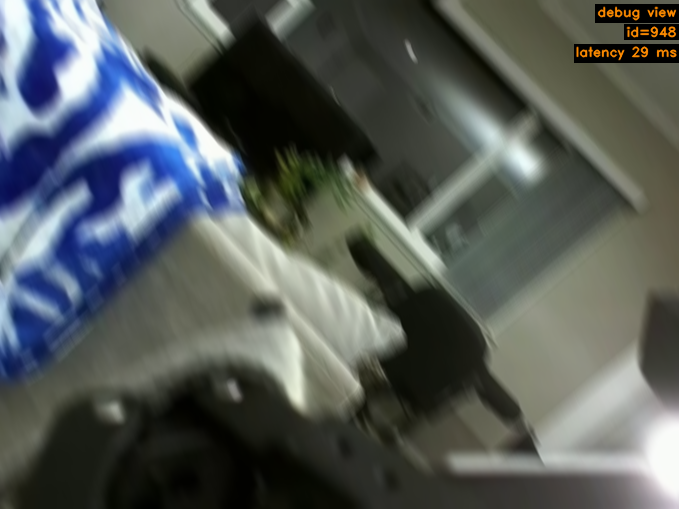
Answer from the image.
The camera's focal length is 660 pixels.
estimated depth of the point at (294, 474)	0.09 metres
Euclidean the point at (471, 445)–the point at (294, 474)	4.01 metres
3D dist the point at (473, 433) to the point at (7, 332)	3.40 metres
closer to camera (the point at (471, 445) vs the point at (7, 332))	the point at (7, 332)
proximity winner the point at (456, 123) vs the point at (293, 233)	the point at (293, 233)
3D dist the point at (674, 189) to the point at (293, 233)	2.21 metres
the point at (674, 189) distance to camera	3.78 metres
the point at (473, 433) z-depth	3.88 metres
